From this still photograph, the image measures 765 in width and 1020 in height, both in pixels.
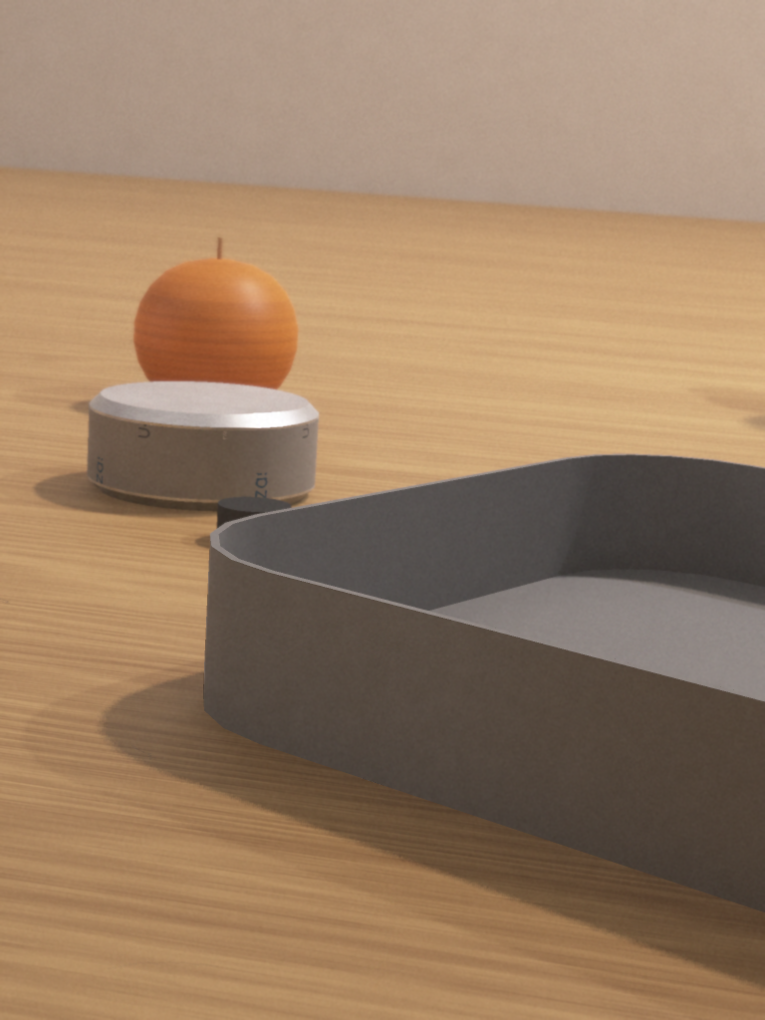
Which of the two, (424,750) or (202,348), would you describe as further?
(202,348)

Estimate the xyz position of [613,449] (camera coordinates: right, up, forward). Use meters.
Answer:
(0.104, 0.027, 0.869)

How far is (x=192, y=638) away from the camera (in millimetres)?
525

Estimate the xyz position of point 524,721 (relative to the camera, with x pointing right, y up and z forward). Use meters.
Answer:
(0.029, -0.043, 0.395)

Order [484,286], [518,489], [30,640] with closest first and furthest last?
[30,640]
[518,489]
[484,286]

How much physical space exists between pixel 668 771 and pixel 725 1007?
6.0cm

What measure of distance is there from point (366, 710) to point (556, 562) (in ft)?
0.647

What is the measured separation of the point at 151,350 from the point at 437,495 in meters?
0.354

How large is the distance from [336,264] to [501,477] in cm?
122.0

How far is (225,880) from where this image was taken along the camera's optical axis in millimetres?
365

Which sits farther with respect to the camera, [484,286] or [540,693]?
[484,286]

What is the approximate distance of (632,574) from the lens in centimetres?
61.9

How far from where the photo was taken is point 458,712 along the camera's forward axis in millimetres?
406

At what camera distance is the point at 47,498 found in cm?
69.2

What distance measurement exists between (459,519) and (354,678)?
5.77 inches

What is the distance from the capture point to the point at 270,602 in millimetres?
435

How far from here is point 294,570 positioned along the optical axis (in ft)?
1.663

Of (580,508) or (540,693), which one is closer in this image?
(540,693)

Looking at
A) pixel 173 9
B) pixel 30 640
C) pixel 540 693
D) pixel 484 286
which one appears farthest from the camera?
pixel 173 9

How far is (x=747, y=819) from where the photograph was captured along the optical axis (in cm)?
36.5

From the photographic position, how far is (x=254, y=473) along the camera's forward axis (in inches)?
27.01

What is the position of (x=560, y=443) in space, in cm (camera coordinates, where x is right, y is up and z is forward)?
(8.1, 3.0, 87.6)

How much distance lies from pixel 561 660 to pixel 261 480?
1.028 ft
